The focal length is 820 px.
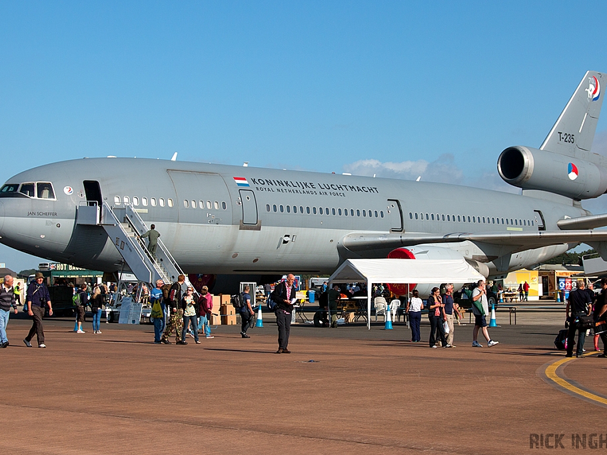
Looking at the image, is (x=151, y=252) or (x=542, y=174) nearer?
(x=151, y=252)

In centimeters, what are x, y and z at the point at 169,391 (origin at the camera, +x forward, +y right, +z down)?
(1052, -171, 209)

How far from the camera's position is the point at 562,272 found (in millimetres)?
79737

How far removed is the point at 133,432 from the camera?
7.62 meters

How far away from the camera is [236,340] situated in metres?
20.5

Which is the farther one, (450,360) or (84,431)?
(450,360)

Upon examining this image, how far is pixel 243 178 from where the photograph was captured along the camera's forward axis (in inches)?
1175

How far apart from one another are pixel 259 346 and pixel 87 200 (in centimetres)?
1096

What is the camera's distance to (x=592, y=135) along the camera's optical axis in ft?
140

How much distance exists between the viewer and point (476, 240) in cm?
3306

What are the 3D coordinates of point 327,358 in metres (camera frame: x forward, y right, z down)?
(15.24, 0.44, 2.43)

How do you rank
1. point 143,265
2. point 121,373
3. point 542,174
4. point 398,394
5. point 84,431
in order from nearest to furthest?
point 84,431 → point 398,394 → point 121,373 → point 143,265 → point 542,174

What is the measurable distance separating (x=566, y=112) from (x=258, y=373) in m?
32.6

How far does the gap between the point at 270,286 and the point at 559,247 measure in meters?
26.1

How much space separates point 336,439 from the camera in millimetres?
7314

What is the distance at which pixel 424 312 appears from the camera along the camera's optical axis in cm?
3191

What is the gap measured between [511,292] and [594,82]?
30.1 meters

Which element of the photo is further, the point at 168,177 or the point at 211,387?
the point at 168,177

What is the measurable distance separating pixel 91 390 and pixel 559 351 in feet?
34.4

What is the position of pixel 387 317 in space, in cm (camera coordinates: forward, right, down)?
(2622, 267, 286)

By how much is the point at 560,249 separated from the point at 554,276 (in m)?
41.2

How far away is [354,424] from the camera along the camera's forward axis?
26.5 ft

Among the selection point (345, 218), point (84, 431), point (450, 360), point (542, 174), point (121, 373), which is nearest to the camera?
point (84, 431)
